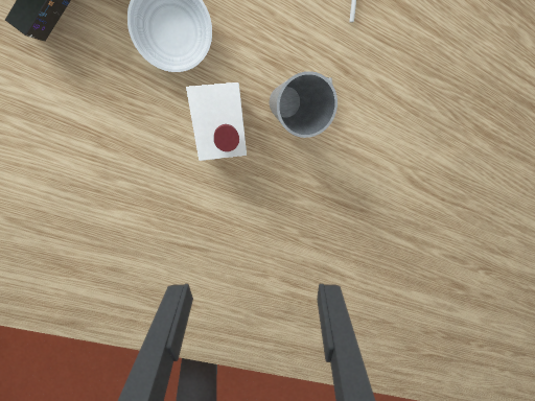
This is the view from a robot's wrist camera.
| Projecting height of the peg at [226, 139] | 20 mm |
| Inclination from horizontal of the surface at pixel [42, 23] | 90 deg |
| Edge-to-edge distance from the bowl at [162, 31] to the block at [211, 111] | 19 mm |
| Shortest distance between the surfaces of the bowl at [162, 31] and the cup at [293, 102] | 93 mm |
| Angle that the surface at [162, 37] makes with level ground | 0 deg |
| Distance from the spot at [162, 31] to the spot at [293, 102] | 187 mm |
